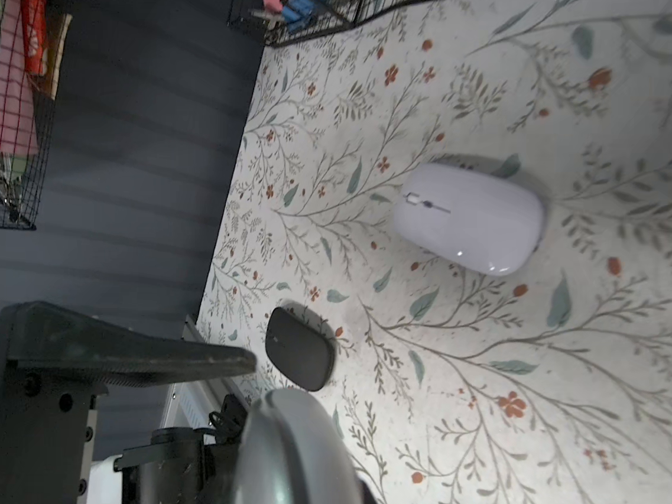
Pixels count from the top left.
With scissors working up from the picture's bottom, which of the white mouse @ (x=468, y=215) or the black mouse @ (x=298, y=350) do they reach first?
the black mouse
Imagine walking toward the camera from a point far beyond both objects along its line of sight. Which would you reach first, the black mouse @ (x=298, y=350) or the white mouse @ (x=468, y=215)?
the black mouse
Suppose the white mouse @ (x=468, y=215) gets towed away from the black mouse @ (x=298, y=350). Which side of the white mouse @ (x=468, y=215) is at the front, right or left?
right
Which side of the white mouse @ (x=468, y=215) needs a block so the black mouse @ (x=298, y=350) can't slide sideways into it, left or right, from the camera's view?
left
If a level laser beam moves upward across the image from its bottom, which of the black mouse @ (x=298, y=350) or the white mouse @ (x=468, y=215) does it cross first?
the black mouse
